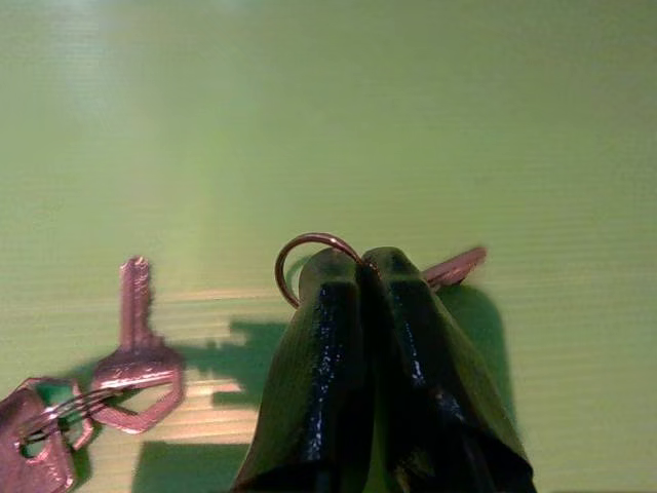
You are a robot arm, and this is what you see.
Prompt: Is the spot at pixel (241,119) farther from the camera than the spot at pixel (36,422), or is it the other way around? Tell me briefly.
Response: Probably the spot at pixel (241,119).

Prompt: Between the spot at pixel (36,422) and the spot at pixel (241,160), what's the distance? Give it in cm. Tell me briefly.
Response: Approximately 8.1 centimetres.

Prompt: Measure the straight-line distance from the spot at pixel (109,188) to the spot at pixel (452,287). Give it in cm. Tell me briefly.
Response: It's about 9.9 centimetres.

